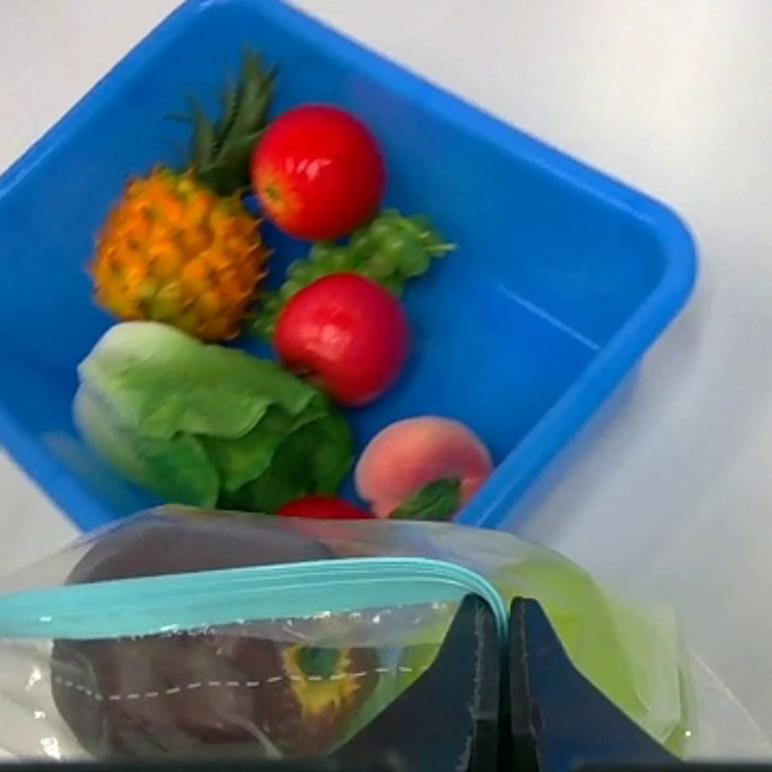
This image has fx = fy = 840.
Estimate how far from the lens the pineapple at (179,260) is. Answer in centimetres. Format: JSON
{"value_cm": 50.7}
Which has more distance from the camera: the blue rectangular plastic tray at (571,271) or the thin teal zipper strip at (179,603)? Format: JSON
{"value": "blue rectangular plastic tray"}
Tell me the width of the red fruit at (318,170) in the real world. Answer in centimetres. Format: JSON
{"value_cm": 8.0}
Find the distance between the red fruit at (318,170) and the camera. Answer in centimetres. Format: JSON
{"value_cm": 50.9}
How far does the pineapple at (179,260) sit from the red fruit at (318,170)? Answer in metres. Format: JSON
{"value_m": 0.101}
